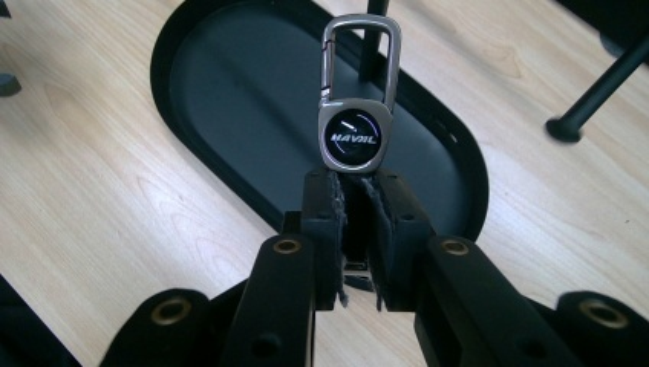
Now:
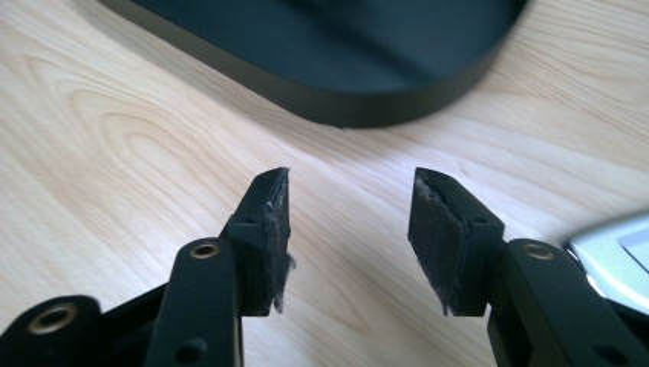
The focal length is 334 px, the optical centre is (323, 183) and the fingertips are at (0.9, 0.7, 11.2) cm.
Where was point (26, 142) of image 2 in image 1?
[146, 248]
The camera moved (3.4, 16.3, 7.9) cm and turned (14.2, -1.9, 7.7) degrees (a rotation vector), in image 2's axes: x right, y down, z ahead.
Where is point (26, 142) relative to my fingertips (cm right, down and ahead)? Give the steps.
Same point in image 1: (146, 248)
Lens distortion: small
Without the rotation = (146, 248) rotated by (-14.2, 1.9, -7.7) degrees = (161, 363)
Parallax in y = 363 − 142 = 221 px
Pixels from centre = 363 − 183 = 180 px
Depth = (focal length × move down − pixels from centre × move ahead) / parallax = (334 × 16.3 − 180 × 7.9) / 221 = (5444.2 − 1422) / 221 = 4022.2 / 221 = 18.2 cm
Right of the camera ≈ -16.4 cm
Down from the camera ≈ -2.2 cm
Offset = (right, down, depth) − fingertips = (-16.4, -2.2, 18.2) − (0.9, 0.7, 11.2) = (-17.3, -2.9, 7.0) cm
Between the fingers? no
